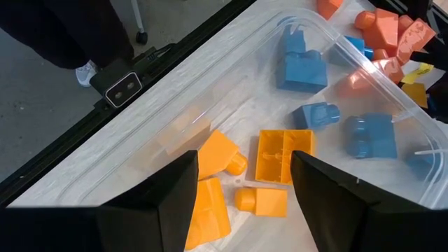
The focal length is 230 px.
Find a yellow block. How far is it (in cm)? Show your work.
Location: (278, 142)
Opposite edges: (282, 183), (288, 130)
Apparent span = sqrt((288 - 282)**2 + (183 - 130)**2) = 53 px
Real span ~ 6.4 cm
Depth = focal length * real span / apparent span = 230 * 6.4 / 53 = 27.8 cm
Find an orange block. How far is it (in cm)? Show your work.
Location: (263, 201)
Opposite edges: (234, 200), (286, 203)
Apparent span = sqrt((286 - 234)**2 + (203 - 200)**2) = 52 px
Real span ~ 6.3 cm
Depth = focal length * real span / apparent span = 230 * 6.3 / 52 = 27.9 cm
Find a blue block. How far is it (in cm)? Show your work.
Location: (316, 115)
Opposite edges: (293, 120), (339, 113)
Apparent span = sqrt((339 - 293)**2 + (120 - 113)**2) = 47 px
Real span ~ 6.3 cm
Depth = focal length * real span / apparent span = 230 * 6.3 / 47 = 30.8 cm
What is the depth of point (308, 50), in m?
0.37
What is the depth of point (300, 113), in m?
0.32
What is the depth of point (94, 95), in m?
1.05
